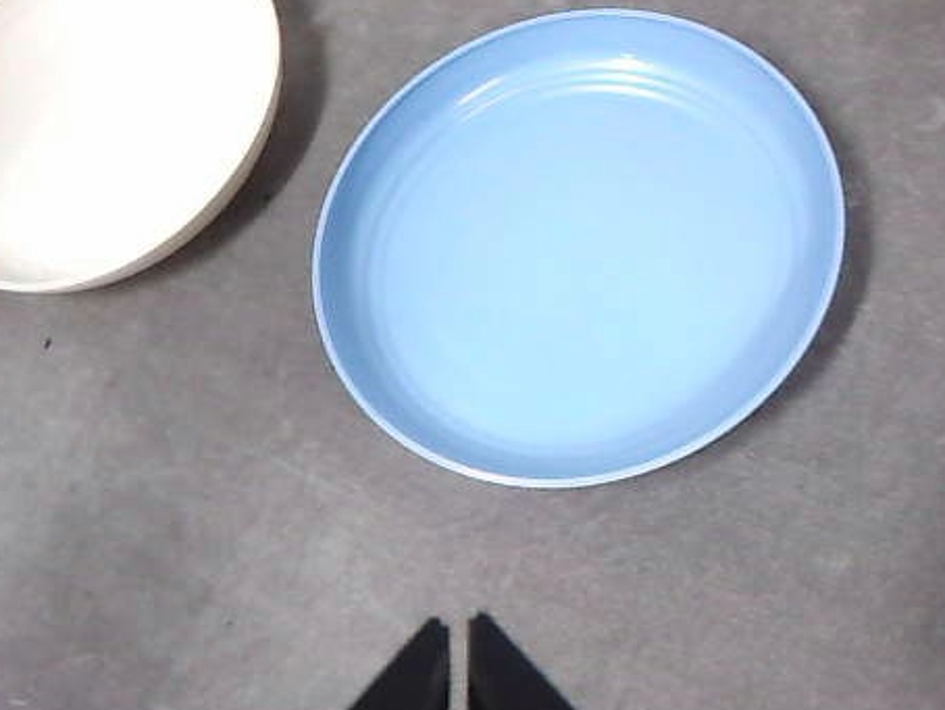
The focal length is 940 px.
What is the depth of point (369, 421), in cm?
37.8
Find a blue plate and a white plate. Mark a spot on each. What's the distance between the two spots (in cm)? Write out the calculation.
Blue plate: at (577, 252), depth: about 37.3 cm
White plate: at (92, 117), depth: about 46.5 cm
Gap across the image: about 24.2 cm
Depth gap = 46.5 - 37.3 = 9.2 cm
Distance = sqrt(gap across the image^2 + depth gap^2) = sqrt(24.2^2 + 9.2^2) = 25.9 cm
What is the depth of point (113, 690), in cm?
36.8
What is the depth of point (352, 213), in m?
0.39
